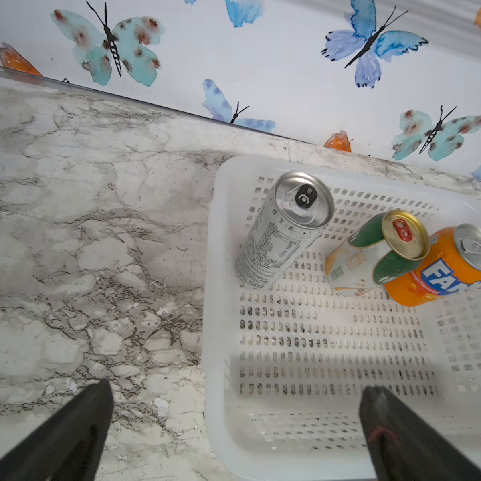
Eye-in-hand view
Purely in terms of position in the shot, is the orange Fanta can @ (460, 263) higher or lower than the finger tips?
Higher
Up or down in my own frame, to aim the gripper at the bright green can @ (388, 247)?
Down
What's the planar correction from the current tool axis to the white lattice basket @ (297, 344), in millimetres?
Right 73 mm, down 154 mm
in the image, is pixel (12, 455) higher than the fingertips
No
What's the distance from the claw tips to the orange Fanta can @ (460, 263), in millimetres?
292 mm
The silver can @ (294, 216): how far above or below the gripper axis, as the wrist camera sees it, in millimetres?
Up 11 mm
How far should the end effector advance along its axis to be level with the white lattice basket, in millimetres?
173 mm
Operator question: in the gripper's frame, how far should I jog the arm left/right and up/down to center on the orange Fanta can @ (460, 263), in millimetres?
Right 228 mm, down 51 mm
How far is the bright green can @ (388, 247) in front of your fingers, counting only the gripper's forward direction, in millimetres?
172 mm
